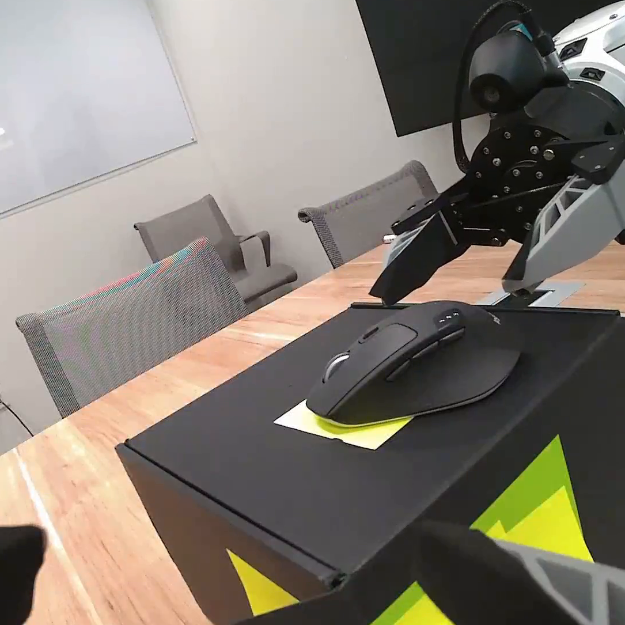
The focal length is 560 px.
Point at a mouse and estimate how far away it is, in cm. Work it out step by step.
Location: (373, 382)
Edges: (319, 381), (490, 343)
Apparent size = sqrt((490 - 319)^2 + (381 - 343)^2) = 175 px
Actual size: about 8.8 cm
Distance from the camera = focal length * actual size / apparent size = 560 * 8.8 / 175 = 28.2 cm
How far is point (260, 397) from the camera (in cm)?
34.9
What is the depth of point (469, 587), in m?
0.090
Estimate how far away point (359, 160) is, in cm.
196.5
